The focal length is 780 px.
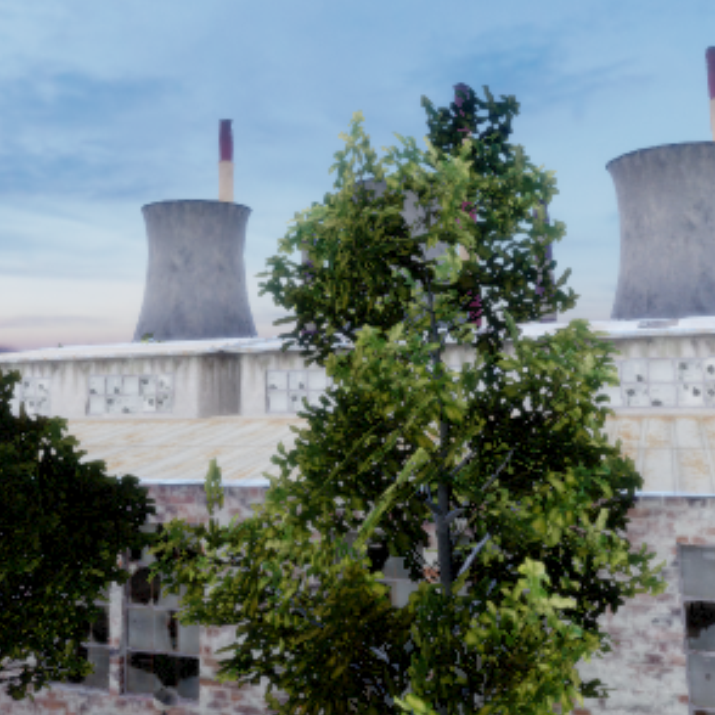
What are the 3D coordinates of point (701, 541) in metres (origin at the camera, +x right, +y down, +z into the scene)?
(5.17, 2.66, 11.83)

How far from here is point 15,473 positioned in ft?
34.4

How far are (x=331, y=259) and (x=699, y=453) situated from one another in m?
9.39

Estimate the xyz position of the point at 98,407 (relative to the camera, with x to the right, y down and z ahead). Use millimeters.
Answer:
(-18614, 3178, 58561)

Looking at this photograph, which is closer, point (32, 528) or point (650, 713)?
point (32, 528)

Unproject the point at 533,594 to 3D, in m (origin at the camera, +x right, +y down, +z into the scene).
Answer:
(1.52, 1.96, 6.85)

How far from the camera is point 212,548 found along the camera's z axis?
9.13 meters

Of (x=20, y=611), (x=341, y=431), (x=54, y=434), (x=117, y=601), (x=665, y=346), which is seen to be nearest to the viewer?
(x=341, y=431)

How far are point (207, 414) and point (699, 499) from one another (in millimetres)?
33090

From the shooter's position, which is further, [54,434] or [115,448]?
[115,448]

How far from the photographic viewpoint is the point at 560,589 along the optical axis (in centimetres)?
851

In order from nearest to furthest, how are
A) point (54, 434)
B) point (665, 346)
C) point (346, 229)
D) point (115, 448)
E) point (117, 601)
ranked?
point (346, 229), point (54, 434), point (117, 601), point (115, 448), point (665, 346)

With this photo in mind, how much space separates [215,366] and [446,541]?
35.4 meters

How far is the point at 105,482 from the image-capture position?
1139cm

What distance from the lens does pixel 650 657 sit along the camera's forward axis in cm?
1215

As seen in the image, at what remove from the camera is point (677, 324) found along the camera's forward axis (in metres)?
36.7

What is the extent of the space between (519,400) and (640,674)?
6.58m

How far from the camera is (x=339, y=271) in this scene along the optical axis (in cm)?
777

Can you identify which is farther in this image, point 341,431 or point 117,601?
point 117,601

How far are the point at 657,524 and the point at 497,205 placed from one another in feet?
21.4

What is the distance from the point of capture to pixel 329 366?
831 cm

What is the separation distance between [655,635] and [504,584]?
6.06 metres

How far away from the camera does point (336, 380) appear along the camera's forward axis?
8304 mm
